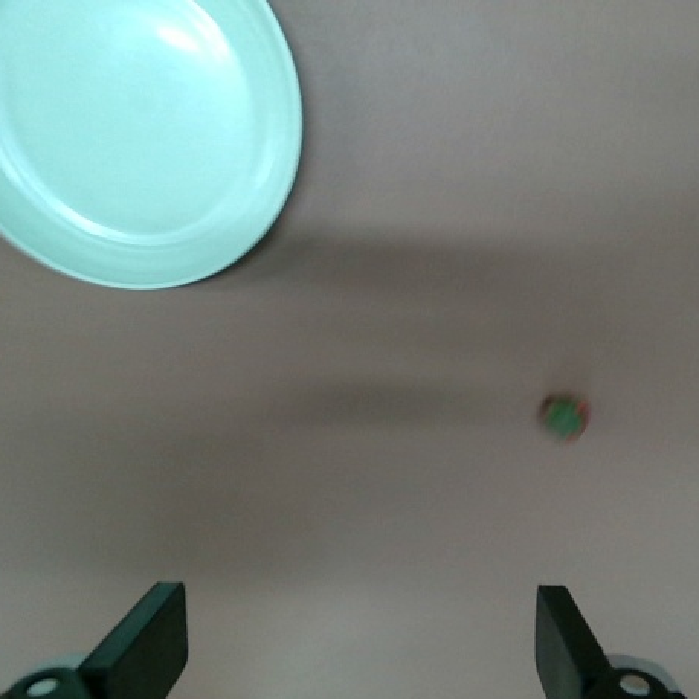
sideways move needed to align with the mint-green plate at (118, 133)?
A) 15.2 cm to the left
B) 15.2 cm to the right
A) 15.2 cm to the left
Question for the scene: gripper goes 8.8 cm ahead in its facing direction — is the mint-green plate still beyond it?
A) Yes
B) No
A) Yes
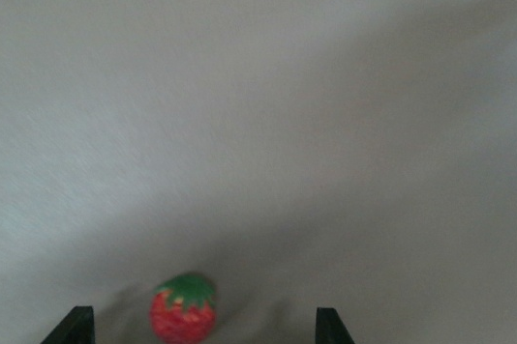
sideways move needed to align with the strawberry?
1.1 cm to the left
